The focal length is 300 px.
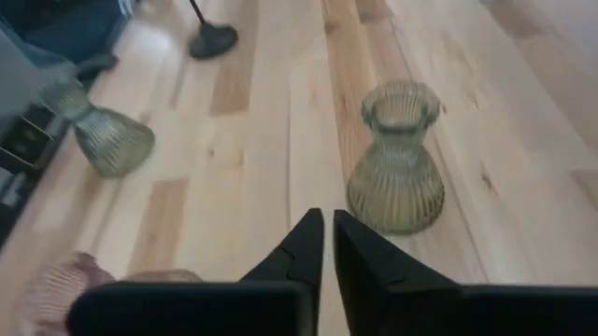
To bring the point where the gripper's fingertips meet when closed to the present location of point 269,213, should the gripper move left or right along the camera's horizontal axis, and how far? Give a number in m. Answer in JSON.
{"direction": "left", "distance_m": 0.035}

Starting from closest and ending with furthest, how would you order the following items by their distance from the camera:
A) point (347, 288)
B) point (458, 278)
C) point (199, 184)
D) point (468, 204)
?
point (347, 288) < point (458, 278) < point (468, 204) < point (199, 184)

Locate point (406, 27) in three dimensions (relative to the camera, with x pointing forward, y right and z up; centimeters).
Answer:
(34.0, 12.0, 16.1)

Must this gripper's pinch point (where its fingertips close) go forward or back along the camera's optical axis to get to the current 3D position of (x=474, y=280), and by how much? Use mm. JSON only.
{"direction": "forward", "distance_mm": 76}

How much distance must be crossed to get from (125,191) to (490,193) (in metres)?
0.312

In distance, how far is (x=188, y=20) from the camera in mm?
469

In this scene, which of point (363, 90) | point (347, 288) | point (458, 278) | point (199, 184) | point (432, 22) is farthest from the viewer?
point (432, 22)

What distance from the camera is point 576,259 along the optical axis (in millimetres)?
180

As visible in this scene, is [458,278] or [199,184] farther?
[199,184]

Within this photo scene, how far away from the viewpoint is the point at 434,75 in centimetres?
28.9

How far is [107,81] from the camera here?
16.32 inches

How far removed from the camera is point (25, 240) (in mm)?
282

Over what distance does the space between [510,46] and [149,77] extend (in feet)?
1.363

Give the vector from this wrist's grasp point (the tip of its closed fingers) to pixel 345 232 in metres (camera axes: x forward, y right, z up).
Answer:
(-0.026, 0.002, 0.001)

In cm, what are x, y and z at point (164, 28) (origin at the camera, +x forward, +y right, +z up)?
(46.9, -21.0, 22.1)

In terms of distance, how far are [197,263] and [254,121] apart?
0.476ft

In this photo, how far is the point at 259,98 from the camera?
1.066 ft

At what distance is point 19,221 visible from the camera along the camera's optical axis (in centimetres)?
29.8

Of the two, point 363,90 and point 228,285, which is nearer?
point 228,285

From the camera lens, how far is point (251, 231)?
0.237 metres

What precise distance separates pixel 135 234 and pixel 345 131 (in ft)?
0.667

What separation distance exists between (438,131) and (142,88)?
351 millimetres

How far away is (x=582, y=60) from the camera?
262 millimetres

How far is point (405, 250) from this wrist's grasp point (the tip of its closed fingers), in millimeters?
118

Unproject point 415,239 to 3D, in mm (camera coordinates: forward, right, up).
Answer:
(207, 79, -47)

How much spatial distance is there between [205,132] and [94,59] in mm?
272

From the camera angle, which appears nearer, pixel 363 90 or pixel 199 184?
pixel 199 184
